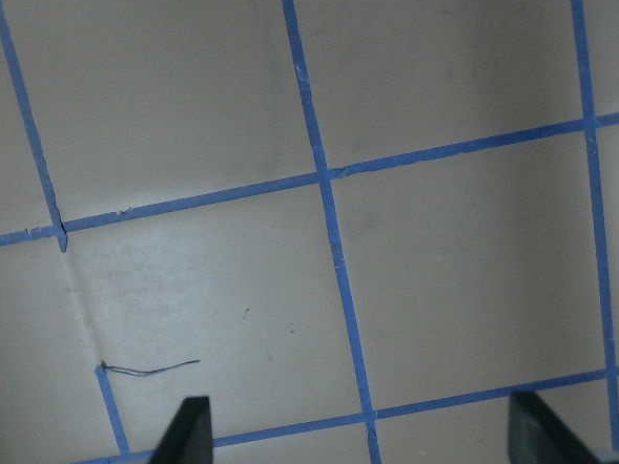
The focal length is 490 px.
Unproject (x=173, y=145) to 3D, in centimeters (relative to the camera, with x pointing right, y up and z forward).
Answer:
(-12.0, 7.7, 43.4)

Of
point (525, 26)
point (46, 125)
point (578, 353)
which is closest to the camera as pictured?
point (525, 26)

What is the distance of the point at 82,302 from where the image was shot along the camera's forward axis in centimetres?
46.5

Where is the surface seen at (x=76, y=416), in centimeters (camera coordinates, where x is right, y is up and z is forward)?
(-23.1, -18.3, 48.9)

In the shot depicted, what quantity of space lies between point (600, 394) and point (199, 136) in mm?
458

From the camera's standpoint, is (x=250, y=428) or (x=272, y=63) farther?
(x=250, y=428)

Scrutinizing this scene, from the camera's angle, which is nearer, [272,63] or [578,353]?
[272,63]

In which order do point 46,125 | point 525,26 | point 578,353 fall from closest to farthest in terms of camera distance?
point 525,26, point 46,125, point 578,353

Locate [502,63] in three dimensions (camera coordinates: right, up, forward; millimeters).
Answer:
(167, 146, 412)

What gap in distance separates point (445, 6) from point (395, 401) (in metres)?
0.367

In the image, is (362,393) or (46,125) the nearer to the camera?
(46,125)

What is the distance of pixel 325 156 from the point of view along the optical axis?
1.419 ft

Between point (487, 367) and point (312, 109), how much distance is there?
0.975ft

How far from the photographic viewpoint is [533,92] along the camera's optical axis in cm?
41.6

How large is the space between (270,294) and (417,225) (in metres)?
0.151

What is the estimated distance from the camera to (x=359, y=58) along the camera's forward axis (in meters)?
0.415

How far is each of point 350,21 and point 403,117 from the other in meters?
0.092

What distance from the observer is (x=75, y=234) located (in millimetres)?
452

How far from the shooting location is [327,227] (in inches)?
17.52

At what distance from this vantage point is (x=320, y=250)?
450 millimetres

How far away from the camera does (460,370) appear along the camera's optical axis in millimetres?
470

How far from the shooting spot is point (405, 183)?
1.428 ft

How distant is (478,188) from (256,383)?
281 millimetres
